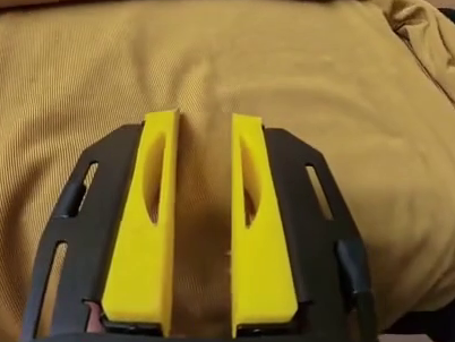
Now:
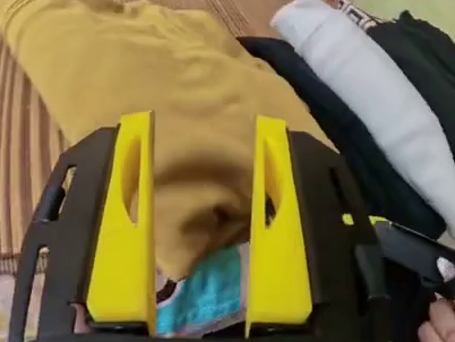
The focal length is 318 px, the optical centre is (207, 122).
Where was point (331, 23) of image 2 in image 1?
out of view
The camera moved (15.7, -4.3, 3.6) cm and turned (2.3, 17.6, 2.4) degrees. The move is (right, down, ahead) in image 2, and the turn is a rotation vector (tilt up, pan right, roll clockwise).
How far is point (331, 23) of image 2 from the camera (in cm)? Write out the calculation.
Same point in image 1: out of view, so can't triangulate
Depth by eye: about 36.2 cm
